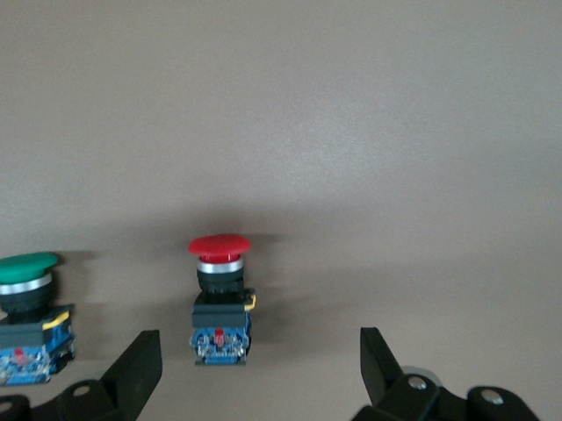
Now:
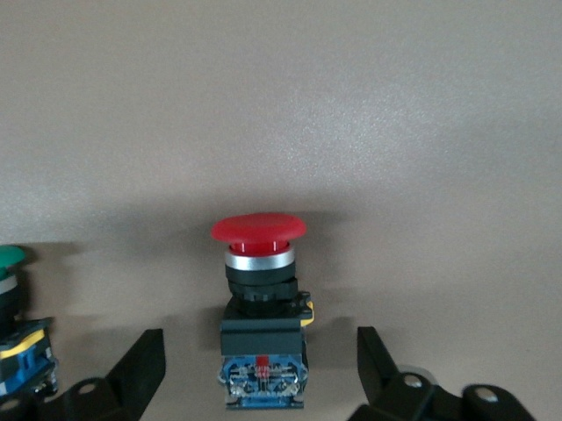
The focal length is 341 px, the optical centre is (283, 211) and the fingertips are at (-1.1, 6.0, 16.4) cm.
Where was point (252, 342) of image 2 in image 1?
[213, 320]
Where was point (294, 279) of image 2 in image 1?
[241, 279]
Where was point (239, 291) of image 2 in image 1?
[205, 286]
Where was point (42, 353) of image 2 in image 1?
[66, 329]
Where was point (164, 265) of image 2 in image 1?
[155, 268]
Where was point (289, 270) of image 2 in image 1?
[238, 273]
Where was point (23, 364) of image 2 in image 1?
[55, 335]
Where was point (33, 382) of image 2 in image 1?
[60, 348]
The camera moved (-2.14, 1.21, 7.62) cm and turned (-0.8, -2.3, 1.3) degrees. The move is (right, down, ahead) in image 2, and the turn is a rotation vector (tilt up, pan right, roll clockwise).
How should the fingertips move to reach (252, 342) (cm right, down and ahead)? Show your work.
In image 1: (213, 320)
Lens distortion: small
Without the rotation = (213, 320) rotated by (0.8, 2.3, -1.3) degrees = (230, 315)
Parallax in y = 315 − 342 = -27 px
Pixels from centre = 315 − 211 = 104 px
Depth = (focal length × move down − pixels from centre × move ahead) / parallax = (341 × 1.21 − 104 × 7.62) / (-27) = (412.61 − 792.48) / (-27) = -379.87 / (-27) = 14.1 cm
Right of the camera = (x − centre x) × depth / focal length = (252 − 283) × 14.1 / 341 = -1.3 cm
Down from the camera = (y − centre y) × depth / focal length = (342 − 211) × 14.1 / 341 = 5.4 cm
From the fingertips = (right, down, depth) − fingertips = (-1.3, 5.4, 14.1) − (-1.1, 6.0, 16.4) = (-0.2, -0.6, -2.3) cm
Is that point where the fingertips would close? yes
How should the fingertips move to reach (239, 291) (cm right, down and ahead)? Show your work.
In image 1: (205, 286)
Lens distortion: small
Without the rotation = (205, 286) rotated by (0.8, 2.3, -1.3) degrees = (221, 282)
Parallax in x = 221 − 239 = -18 px
Pixels from centre = 221 − 283 = -62 px
Depth = (focal length × move right − pixels from centre × move ahead) / parallax = (341 × (-2.14) − (-62) × 7.62) / (-18) = (-729.74 − (-472.44)) / (-18) = -257.3 / (-18) = 14.3 cm
Right of the camera = (x − centre x) × depth / focal length = (239 − 283) × 14.3 / 341 = -1.8 cm
Down from the camera = (y − centre y) × depth / focal length = (291 − 211) × 14.3 / 341 = 3.4 cm
From the fingertips = (right, down, depth) − fingertips = (-1.8, 3.4, 14.3) − (-1.1, 6.0, 16.4) = (-0.7, -2.6, -2.1) cm
Is that point where the fingertips would close? no
